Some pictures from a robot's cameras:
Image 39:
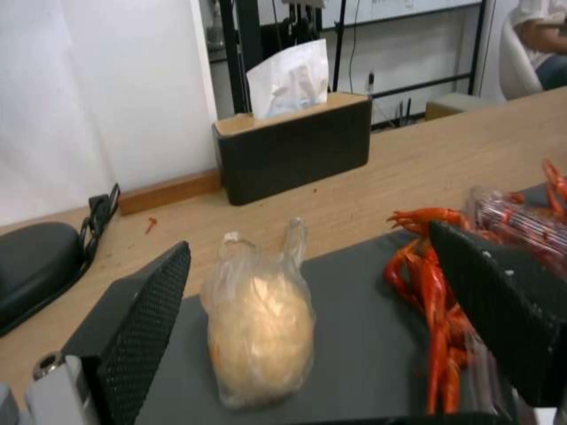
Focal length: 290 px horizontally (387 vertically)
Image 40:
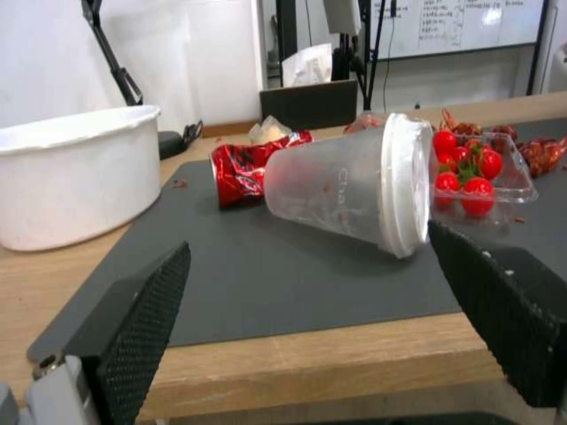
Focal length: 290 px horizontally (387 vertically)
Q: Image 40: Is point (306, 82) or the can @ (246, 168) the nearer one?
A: Closer: the can @ (246, 168)
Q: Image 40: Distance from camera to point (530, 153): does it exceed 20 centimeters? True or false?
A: true
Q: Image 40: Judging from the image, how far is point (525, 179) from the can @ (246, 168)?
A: About 27 centimeters apart.
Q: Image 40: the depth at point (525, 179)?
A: Roughly 25 centimeters.
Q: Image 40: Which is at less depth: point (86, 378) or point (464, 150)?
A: The closer one is point (86, 378).
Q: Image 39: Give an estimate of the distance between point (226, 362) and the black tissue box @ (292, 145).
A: Roughly 26 centimeters.
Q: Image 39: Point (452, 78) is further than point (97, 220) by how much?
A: Around 231 centimeters, I think.
